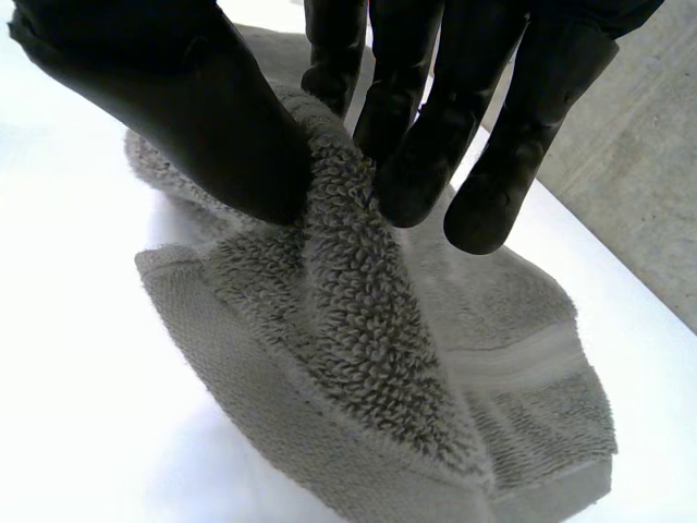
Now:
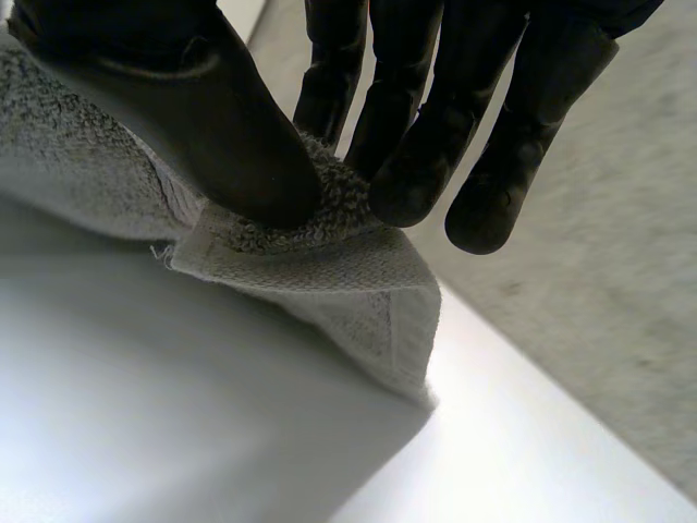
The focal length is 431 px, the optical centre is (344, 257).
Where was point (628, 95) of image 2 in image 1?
out of view
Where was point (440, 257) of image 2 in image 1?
[616, 220]
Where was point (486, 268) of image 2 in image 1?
[686, 240]
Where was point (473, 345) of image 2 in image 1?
[645, 342]
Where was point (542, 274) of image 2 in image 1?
out of view
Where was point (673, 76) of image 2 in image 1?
out of view
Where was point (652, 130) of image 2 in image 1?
out of view
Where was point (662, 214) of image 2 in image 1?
out of view
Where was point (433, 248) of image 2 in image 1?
[608, 208]
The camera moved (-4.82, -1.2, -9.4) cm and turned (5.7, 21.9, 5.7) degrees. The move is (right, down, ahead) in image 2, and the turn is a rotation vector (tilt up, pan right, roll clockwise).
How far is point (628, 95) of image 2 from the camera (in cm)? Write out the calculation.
Same point in image 1: out of view, so can't triangulate
Estimated depth ≈ 59.1 cm
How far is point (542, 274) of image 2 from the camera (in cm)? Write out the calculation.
Same point in image 1: out of view, so can't triangulate
Estimated depth ≈ 66.5 cm
